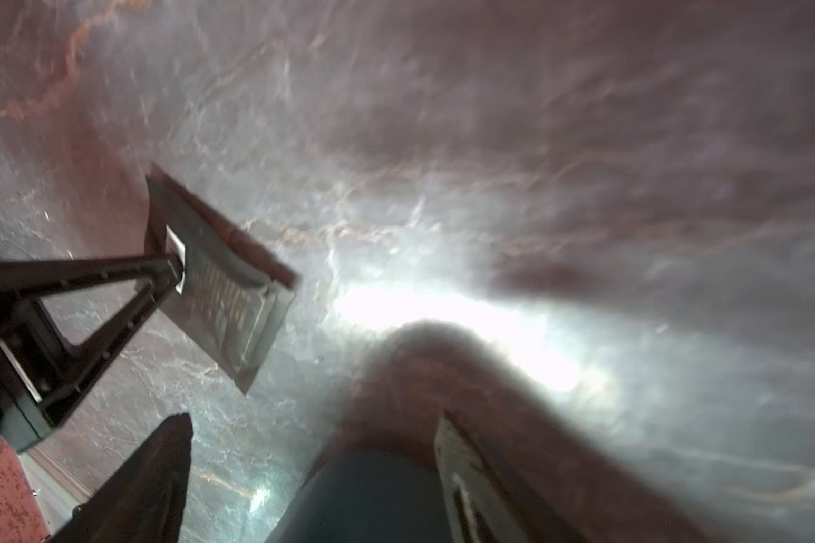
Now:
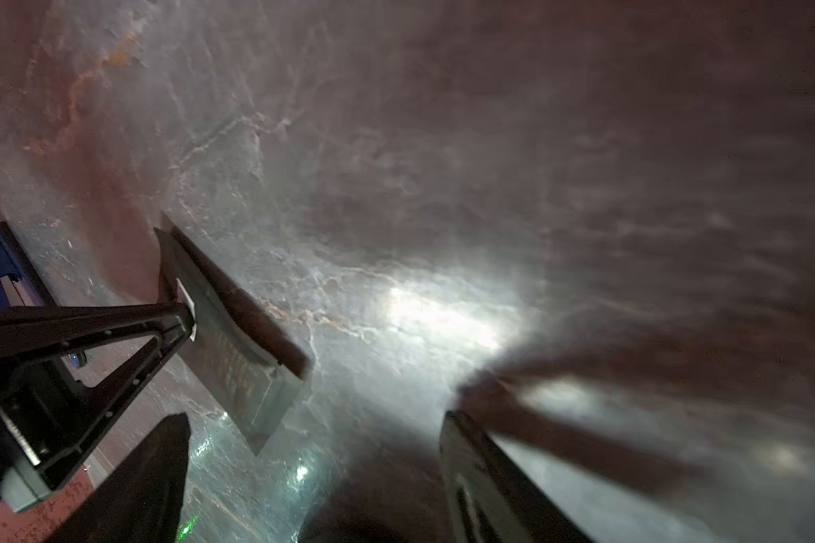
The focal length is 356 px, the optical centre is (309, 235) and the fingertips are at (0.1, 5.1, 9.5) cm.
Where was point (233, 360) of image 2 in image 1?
[225, 293]
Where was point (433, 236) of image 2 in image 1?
[452, 127]
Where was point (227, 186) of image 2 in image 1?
[251, 114]
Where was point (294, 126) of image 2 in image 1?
[327, 43]
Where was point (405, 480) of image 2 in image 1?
[418, 376]
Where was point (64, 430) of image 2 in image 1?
[61, 372]
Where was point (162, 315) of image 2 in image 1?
[155, 259]
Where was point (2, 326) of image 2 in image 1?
out of view
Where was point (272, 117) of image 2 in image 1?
[305, 38]
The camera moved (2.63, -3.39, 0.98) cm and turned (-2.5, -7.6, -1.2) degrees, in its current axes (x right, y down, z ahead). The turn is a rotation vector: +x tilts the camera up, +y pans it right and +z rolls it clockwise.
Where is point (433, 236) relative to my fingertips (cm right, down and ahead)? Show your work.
In image 1: (452, 127)
Lens distortion: small
Without the rotation = (452, 127) rotated by (2.5, 7.6, 1.2) degrees = (516, 106)
Disparity in y = 106 - 236 = -130 px
Pixels from centre = 106 - 235 = -129 px
Depth = (focal length * move down - pixels from centre * move ahead) / disparity = (356 * (-3.39) - (-129) * 0.98) / (-130) = (-1206.84 - (-126.42)) / (-130) = -1080.42 / (-130) = 8.3 cm
Right of the camera = (x - centre x) * depth / focal length = (433 - 309) * 8.3 / 356 = 2.9 cm
Down from the camera = (y - centre y) * depth / focal length = (236 - 235) * 8.3 / 356 = 0.0 cm
From the fingertips = (right, down, depth) - fingertips = (2.9, 0.0, 8.3) - (0.1, 5.1, 9.5) = (2.8, -5.1, -1.2) cm
Between the fingers? no
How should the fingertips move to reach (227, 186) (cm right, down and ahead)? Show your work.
In image 1: (251, 114)
Lens distortion: small
Without the rotation = (251, 114) rotated by (2.5, 7.6, 1.2) degrees = (301, 97)
Disparity in y = 97 - 186 = -89 px
Pixels from centre = 97 - 235 = -138 px
Depth = (focal length * move down - pixels from centre * move ahead) / disparity = (356 * (-3.39) - (-138) * 0.98) / (-89) = (-1206.84 - (-135.24)) / (-89) = -1071.6 / (-89) = 12.0 cm
Right of the camera = (x - centre x) * depth / focal length = (227 - 309) * 12.0 / 356 = -2.8 cm
Down from the camera = (y - centre y) * depth / focal length = (186 - 235) * 12.0 / 356 = -1.7 cm
From the fingertips = (right, down, depth) - fingertips = (-2.8, -1.7, 12.0) - (0.1, 5.1, 9.5) = (-2.9, -6.8, 2.5) cm
Between the fingers? no
